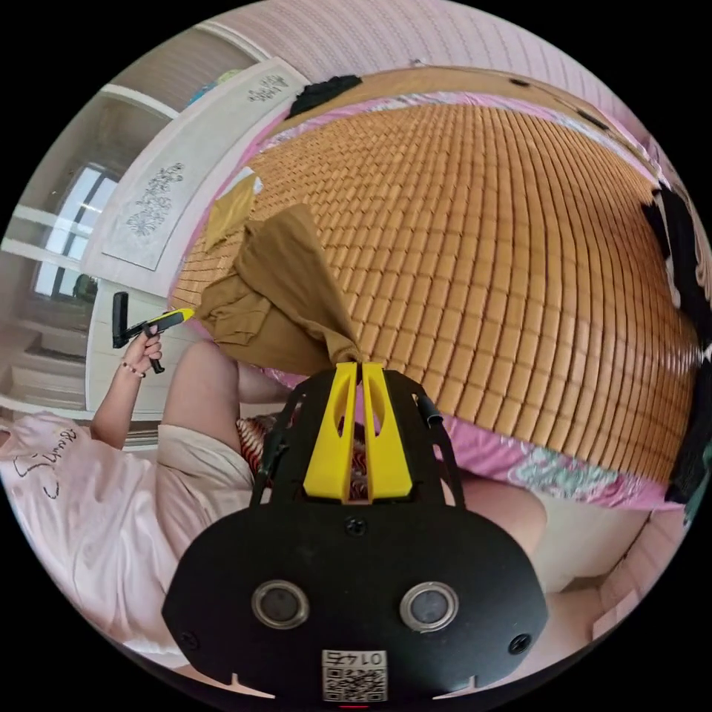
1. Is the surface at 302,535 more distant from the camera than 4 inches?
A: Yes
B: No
B: No
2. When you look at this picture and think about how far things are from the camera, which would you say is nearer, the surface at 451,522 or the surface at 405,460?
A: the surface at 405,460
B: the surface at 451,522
B: the surface at 451,522
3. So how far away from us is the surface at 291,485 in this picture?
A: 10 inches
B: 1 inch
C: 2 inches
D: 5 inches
C: 2 inches
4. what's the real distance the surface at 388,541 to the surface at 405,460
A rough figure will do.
1 inch
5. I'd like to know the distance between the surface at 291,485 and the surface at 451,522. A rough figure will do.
2 inches
